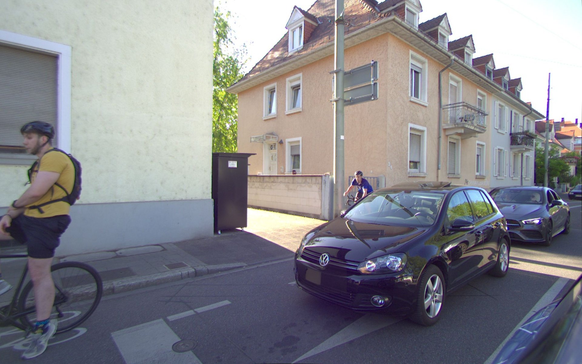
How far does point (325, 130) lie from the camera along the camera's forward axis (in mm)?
14708

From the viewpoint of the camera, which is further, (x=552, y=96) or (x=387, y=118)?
(x=552, y=96)

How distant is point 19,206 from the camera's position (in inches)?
109

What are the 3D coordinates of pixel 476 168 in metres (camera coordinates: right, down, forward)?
(11.65, -0.58, 18.47)

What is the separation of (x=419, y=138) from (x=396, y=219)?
10145 mm

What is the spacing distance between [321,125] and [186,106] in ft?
29.5

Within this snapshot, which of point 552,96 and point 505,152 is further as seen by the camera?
point 552,96

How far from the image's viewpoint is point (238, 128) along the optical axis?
2093 cm

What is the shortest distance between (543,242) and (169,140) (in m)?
9.17

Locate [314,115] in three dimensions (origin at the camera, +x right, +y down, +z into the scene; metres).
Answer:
(1.37, -3.06, 15.23)

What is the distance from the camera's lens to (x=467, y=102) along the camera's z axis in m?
14.6

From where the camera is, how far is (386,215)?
5.35 metres

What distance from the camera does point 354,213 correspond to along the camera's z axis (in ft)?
15.0

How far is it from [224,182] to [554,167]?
38531 mm

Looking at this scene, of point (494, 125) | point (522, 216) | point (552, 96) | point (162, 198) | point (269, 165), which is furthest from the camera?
point (552, 96)

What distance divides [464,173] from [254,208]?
39.8 feet

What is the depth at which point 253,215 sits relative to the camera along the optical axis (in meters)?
10.5

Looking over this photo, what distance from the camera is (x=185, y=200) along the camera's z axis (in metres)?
6.76

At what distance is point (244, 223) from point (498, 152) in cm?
2044

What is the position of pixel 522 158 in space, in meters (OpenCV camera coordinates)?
(19.63, -1.64, 25.09)

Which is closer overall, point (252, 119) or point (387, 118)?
point (387, 118)

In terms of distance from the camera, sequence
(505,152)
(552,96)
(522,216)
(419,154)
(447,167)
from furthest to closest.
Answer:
1. (552,96)
2. (505,152)
3. (447,167)
4. (419,154)
5. (522,216)

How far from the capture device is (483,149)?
19.7 m
